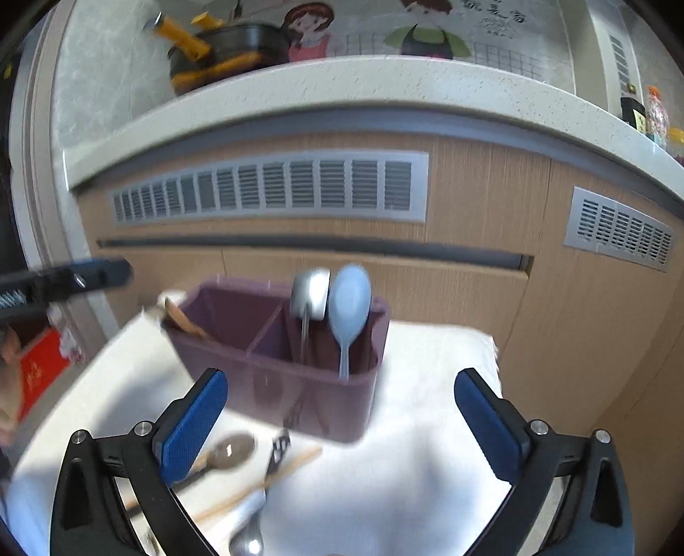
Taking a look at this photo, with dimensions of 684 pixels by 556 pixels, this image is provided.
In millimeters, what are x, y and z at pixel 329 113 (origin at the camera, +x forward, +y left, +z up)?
(261, 14, 184)

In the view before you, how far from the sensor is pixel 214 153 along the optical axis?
12.19 inches

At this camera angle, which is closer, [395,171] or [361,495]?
[361,495]

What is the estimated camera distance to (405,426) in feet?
0.717

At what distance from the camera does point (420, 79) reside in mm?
204

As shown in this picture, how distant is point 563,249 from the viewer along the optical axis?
0.262 metres

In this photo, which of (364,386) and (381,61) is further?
(381,61)

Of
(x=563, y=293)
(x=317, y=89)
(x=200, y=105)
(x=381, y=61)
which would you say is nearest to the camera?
(x=381, y=61)

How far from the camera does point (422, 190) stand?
0.925 feet

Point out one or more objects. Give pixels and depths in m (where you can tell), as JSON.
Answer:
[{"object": "brownish spoon", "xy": [230, 451], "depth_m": 0.188}, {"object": "metal spoon", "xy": [248, 546]}, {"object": "metal ladle", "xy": [310, 293], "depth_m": 0.229}, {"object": "pale blue spoon", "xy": [349, 308], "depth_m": 0.210}, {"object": "white cloth", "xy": [430, 454], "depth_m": 0.187}, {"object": "purple plastic holder", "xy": [272, 370], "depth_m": 0.170}]

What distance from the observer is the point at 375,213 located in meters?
0.306

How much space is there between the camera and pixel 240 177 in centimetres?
32.0

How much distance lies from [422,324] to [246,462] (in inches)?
10.80

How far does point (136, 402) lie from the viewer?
0.226 metres

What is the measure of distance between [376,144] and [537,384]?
0.468m

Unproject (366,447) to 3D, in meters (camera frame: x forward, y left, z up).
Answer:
(0.204, -0.022, -0.148)

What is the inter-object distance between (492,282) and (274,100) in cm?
33.9

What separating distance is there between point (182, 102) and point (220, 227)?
0.645ft
